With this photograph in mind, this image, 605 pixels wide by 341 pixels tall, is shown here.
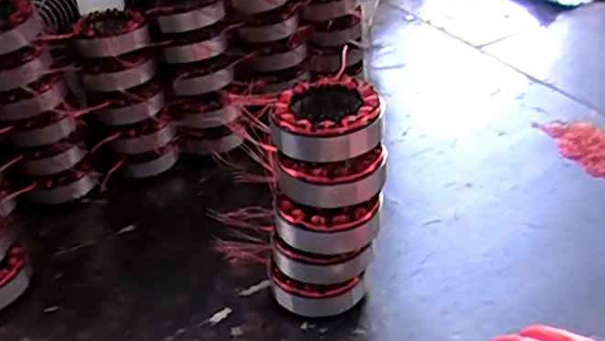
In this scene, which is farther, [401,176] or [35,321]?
[401,176]

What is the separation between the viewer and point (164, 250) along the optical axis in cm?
62.5

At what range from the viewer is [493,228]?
601 millimetres

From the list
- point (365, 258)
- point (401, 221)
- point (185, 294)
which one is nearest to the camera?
point (365, 258)

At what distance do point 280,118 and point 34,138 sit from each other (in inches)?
13.05

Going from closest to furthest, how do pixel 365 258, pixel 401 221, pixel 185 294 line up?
1. pixel 365 258
2. pixel 185 294
3. pixel 401 221

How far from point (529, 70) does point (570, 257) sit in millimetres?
329

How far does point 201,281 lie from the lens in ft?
1.928

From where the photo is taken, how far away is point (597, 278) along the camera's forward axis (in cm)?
54.6

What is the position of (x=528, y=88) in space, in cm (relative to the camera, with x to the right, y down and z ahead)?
(28.4, -10.4, 79.0)

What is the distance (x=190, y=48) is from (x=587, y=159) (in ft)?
1.469

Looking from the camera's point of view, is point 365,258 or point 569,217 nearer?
point 365,258

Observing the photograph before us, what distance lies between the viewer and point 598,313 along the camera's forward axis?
20.55 inches

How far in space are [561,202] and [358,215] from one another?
0.833 ft

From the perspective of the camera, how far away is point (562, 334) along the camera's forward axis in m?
0.478

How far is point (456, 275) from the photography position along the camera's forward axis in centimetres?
56.6

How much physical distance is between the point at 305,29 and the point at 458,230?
1.035 feet

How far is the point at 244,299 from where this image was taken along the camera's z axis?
0.565 metres

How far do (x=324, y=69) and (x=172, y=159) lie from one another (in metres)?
0.212

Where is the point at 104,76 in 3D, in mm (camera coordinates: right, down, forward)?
(-214, -102, 650)

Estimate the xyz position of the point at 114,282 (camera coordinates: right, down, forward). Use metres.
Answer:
(-0.184, 0.110, 0.595)

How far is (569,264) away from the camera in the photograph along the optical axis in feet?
1.829

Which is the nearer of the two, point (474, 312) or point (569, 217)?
point (474, 312)
